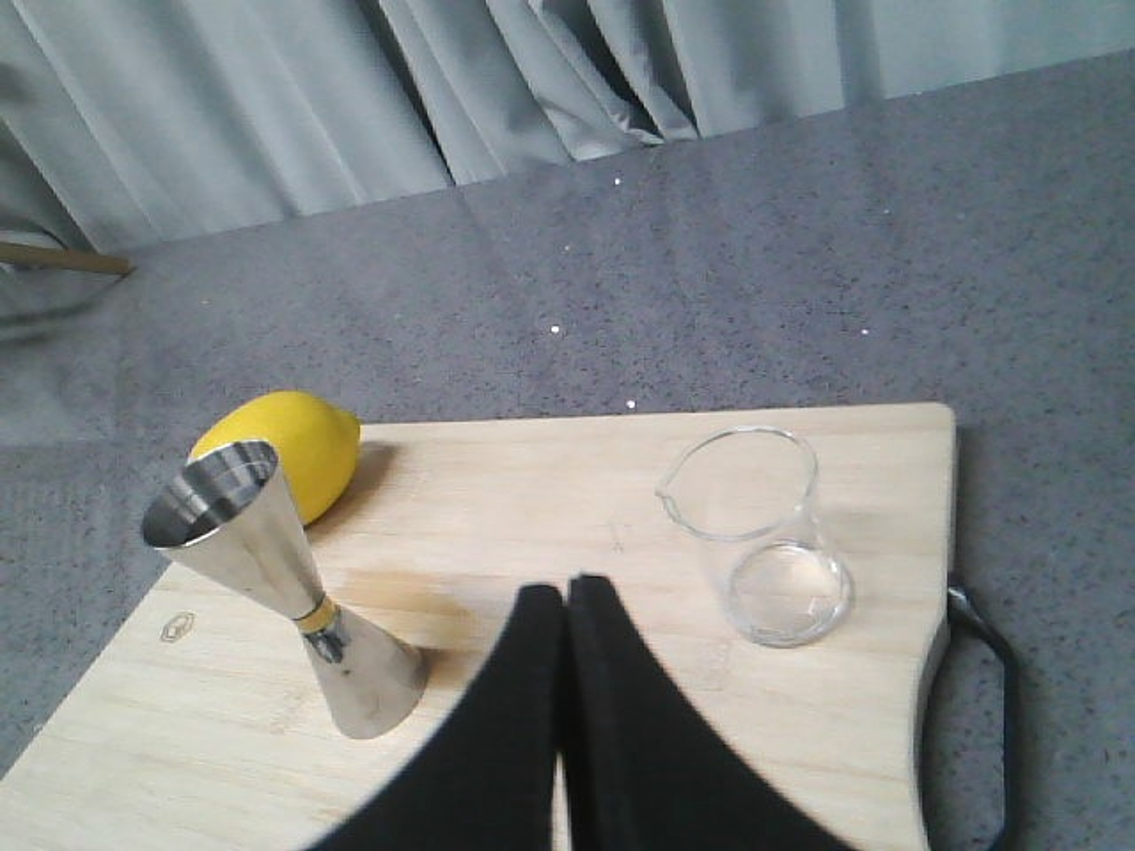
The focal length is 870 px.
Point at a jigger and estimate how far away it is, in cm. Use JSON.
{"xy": [222, 522], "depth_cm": 28.8}
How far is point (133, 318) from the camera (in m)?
0.821
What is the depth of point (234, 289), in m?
0.782
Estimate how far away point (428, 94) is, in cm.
72.4
